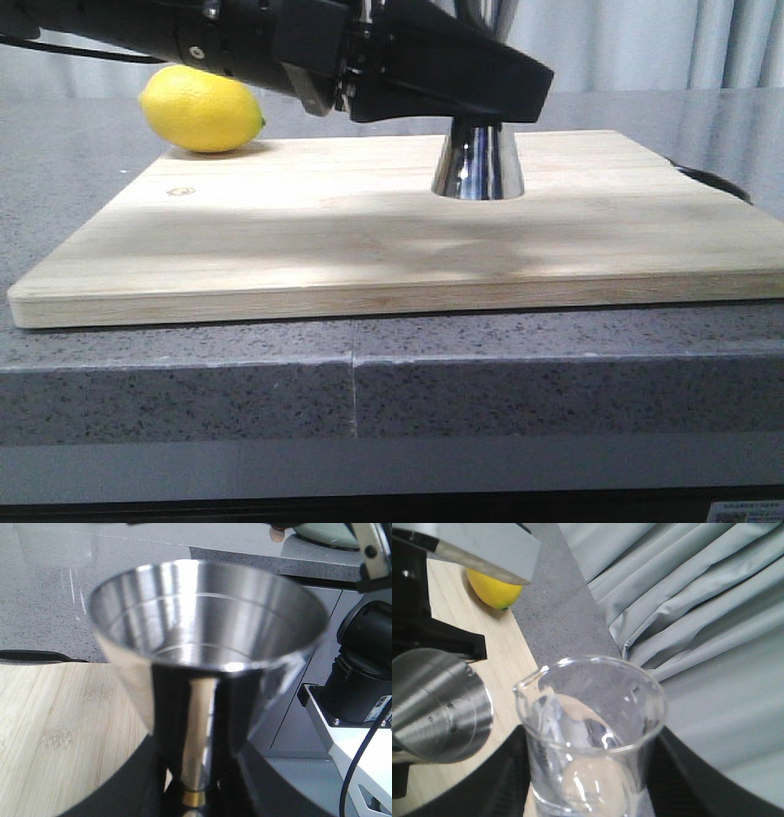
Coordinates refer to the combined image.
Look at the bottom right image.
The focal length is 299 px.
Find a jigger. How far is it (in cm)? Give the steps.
Pixel: (438, 707)
Edge pixels: (442, 651), (442, 763)
Size in pixels = 763 - 651 = 112 px
Physical size ≈ 4.6 cm
Distance from the camera = focal length × physical size / size in pixels = 299 × 4.6 / 112 = 12.3 cm
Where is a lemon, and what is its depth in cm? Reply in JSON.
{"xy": [497, 590], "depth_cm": 35.3}
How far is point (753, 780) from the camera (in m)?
0.604
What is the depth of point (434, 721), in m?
0.132
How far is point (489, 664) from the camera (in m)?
0.350
